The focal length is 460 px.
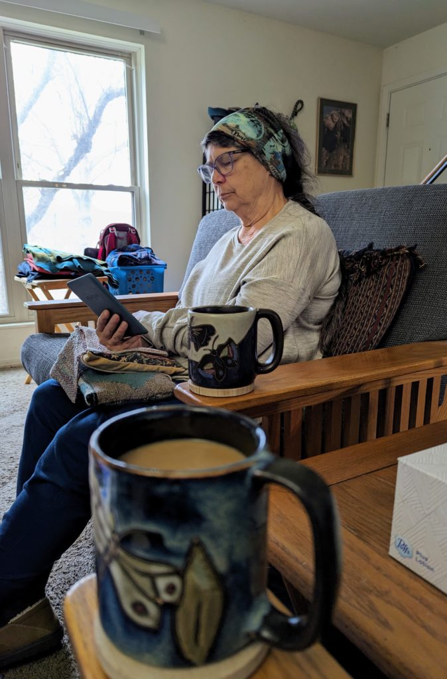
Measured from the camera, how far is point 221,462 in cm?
30

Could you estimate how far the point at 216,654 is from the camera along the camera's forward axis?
266 millimetres

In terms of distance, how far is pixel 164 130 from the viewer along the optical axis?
3191 mm

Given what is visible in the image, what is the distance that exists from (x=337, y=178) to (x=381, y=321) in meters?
3.28

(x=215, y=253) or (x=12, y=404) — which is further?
(x=12, y=404)

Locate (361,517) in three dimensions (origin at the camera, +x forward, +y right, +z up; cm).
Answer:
(53, 16, -20)

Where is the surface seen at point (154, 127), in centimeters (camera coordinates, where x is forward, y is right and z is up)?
(316, -47, 144)

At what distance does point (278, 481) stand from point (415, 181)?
4164 mm

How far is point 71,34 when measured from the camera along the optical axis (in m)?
2.89

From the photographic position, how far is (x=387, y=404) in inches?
34.9

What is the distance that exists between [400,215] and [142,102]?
8.49 feet

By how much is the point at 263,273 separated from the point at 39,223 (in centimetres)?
255

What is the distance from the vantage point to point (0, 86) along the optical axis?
2.79 metres

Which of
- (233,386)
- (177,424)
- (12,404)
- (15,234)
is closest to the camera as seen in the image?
(177,424)

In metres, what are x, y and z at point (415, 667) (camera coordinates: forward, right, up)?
(0.34, 0.14, -0.24)

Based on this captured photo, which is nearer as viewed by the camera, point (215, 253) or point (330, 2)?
point (215, 253)

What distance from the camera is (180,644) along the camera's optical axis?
10.2 inches

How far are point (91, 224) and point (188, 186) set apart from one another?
0.74m

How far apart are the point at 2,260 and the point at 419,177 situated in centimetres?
327

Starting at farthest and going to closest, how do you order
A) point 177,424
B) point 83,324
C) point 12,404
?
point 12,404 → point 83,324 → point 177,424

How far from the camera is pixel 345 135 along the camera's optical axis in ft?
13.0

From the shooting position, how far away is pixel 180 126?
3238 millimetres
